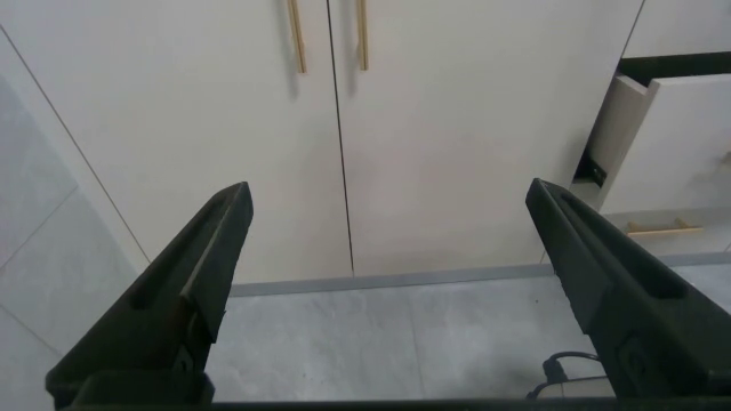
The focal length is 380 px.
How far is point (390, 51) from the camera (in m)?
0.513
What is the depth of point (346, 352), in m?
0.799
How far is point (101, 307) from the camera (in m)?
0.663
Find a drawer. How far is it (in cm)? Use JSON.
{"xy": [658, 148], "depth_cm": 52.2}
